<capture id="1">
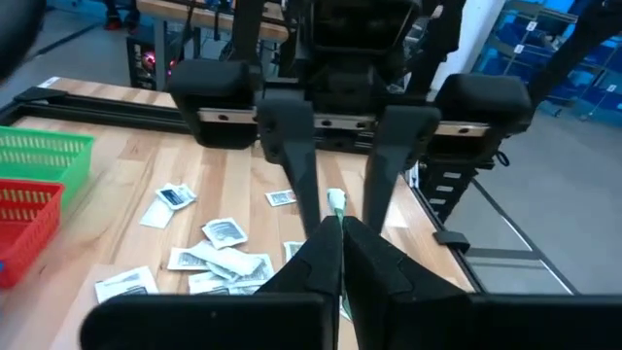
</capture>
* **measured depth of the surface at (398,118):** 15.7 centimeters
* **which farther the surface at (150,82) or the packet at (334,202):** The surface at (150,82)
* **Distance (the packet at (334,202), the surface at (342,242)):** 3.4 centimeters
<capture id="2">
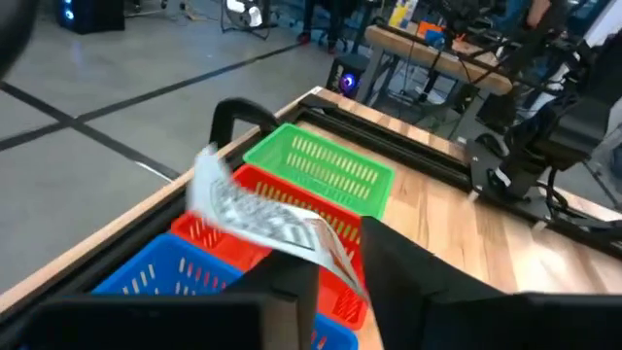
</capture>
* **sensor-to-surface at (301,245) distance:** 8.0 centimeters
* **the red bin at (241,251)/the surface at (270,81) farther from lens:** The surface at (270,81)
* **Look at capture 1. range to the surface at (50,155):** 45.2 centimeters
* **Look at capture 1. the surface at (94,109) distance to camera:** 59.7 centimeters
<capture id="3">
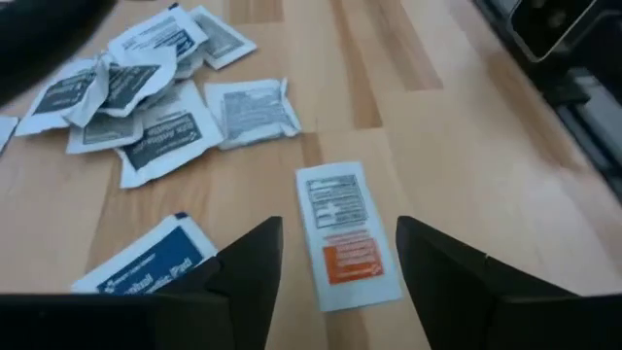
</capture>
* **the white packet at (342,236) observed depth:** 12.9 centimeters
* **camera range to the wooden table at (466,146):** 15.7 centimeters
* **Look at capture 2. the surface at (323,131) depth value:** 53.5 centimeters
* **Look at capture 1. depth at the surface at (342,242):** 8.8 centimeters
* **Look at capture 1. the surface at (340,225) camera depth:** 9.9 centimeters
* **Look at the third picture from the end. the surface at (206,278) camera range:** 36.5 centimeters
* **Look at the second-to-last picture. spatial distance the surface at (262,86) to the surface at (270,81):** 15.8 centimeters
